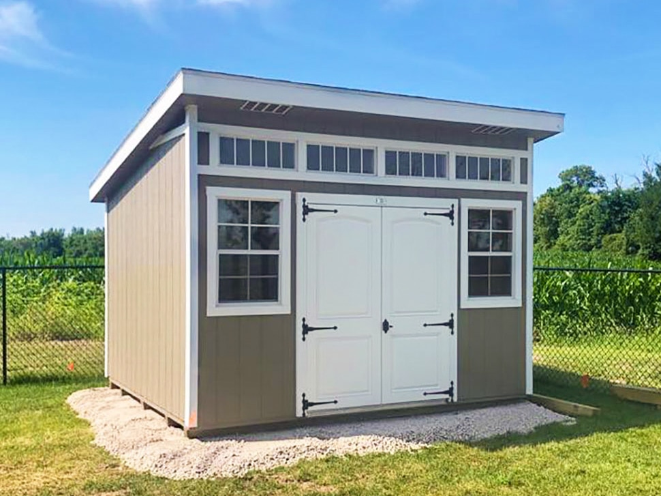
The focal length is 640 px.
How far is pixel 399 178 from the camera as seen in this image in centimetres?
622

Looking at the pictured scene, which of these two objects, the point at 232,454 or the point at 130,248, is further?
the point at 130,248

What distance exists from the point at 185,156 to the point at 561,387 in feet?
17.2

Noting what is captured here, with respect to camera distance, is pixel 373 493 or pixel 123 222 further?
pixel 123 222

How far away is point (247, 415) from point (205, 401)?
40 cm

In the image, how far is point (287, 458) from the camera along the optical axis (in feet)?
16.1

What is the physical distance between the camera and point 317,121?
19.4 ft

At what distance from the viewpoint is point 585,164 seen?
5894 cm

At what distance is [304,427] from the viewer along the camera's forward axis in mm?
5770

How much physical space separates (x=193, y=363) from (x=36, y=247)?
29.7m

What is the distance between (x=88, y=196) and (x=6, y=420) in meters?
3.40

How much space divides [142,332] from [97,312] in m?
6.41

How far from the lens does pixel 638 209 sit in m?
33.9

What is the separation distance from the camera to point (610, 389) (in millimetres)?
7559

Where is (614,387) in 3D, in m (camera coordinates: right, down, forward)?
(3.19, 1.56, 7.23)

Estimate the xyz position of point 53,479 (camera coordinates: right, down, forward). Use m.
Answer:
(-1.95, 1.63, 4.52)

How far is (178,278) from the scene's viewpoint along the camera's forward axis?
5.67m

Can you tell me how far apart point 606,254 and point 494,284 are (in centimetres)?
2660

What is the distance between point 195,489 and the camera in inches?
169

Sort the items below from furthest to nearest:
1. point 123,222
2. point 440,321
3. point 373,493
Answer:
point 123,222
point 440,321
point 373,493

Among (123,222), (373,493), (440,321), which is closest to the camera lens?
(373,493)

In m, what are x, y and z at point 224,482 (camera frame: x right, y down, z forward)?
(-0.73, 1.62, 4.45)
